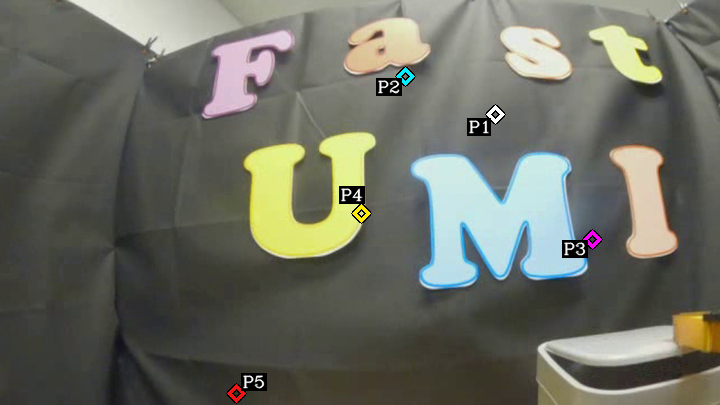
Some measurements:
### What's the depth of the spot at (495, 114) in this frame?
~92.1cm

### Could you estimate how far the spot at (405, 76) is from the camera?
~101.2cm

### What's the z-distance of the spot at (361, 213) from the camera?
~88.6cm

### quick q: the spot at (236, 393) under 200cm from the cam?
yep

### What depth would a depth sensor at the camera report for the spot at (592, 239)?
~74.9cm

